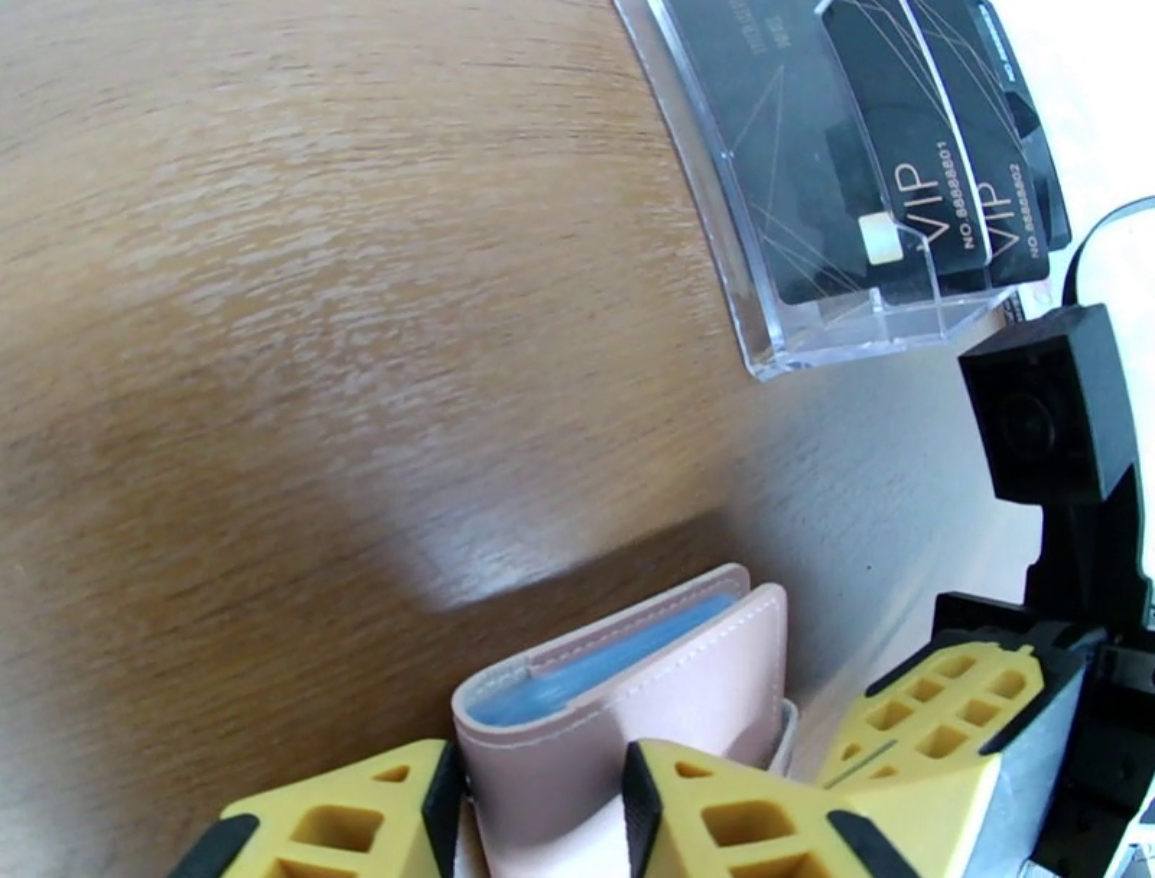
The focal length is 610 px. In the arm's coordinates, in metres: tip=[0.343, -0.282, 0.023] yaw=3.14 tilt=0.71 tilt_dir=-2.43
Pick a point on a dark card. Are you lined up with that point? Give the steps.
Dark card: pixel (888, 65)
Spot straight below the gripper: (569, 753)
Gap right in the picture ≈ 0.060 m
Gap up in the picture ≈ 0.131 m
Picture right, in the arm's axes = (cos(yaw), sin(yaw)) = (cos(3.14), sin(3.14)) = (-1.000, 0.002)
Picture up, in the arm's axes = (-sin(yaw), cos(yaw)) = (-0.002, -1.000)
Move = gap right × picture right + gap up × picture up = 0.060 × (-1.000, 0.002) + 0.131 × (-0.002, -1.000) = (-0.060, -0.131) m
Goal = tip + move = (0.343, -0.282) + (-0.060, -0.131) = (0.283, -0.413) m
Length of the move = √((-0.060)² + (-0.131)²) = 0.144 m
Lined up (within 0.02 m)? 0.144 ≥ 0.02, so no
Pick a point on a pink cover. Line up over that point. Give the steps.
Pink cover: pixel (708, 693)
Spot straight below the gripper: (569, 753)
Gap right in the picture ≈ 0.027 m
Gap up in the picture ≈ 0.006 m
Picture right, in the arm's axes = (cos(yaw), sin(yaw)) = (cos(3.14), sin(3.14)) = (-1.000, 0.002)
Picture up, in the arm's axes = (-sin(yaw), cos(yaw)) = (-0.002, -1.000)
Move = gap right × picture right + gap up × picture up = 0.027 × (-1.000, 0.002) + 0.006 × (-0.002, -1.000) = (-0.027, -0.006) m
Goal = tip + move = (0.343, -0.282) + (-0.027, -0.006) = (0.316, -0.288) m
Length of the move = √((-0.027)² + (-0.006)²) = 0.028 m
Lined up before moving (within 0.02 m)? 0.028 ≥ 0.02, so no
